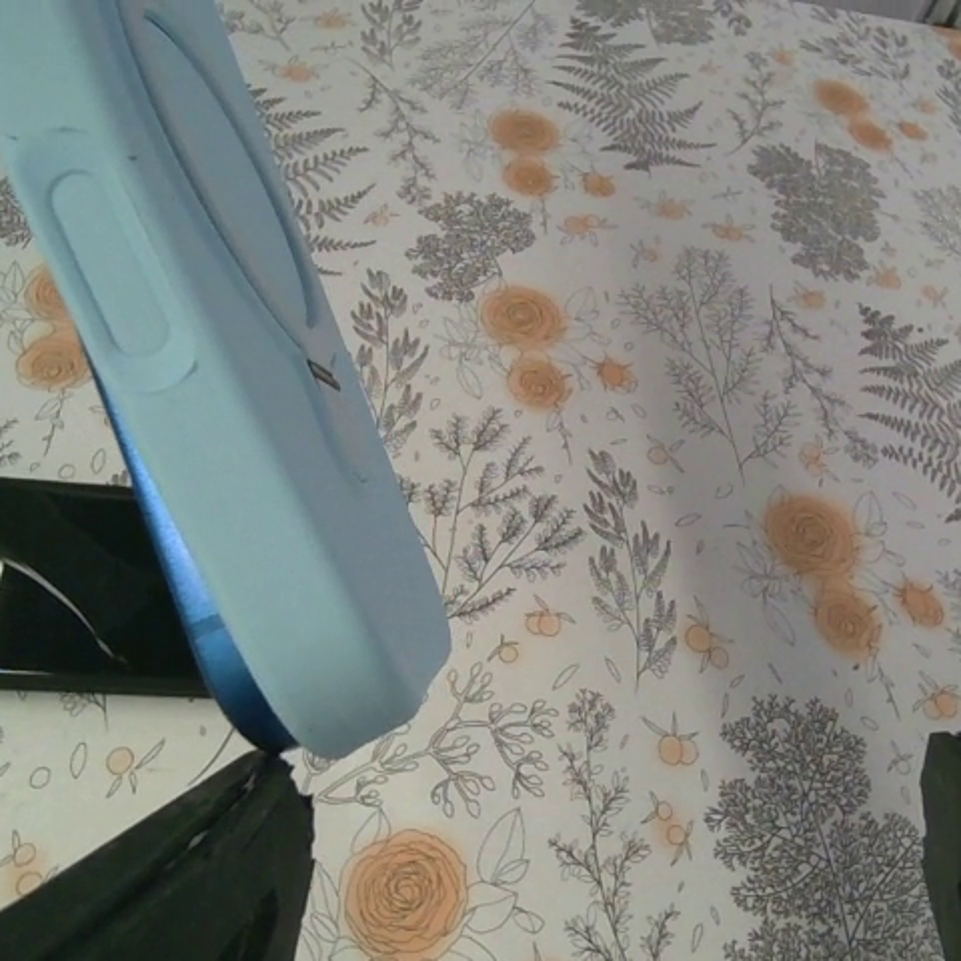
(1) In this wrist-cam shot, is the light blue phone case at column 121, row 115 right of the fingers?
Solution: No
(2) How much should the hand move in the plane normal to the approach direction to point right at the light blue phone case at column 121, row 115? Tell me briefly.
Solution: It's 50 millimeters to the left and 69 millimeters up.
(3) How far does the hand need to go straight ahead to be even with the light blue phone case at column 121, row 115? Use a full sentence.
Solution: Projected onto the approach axis, the distance from the fingertips to the light blue phone case at column 121, row 115 comes to 18 millimeters.
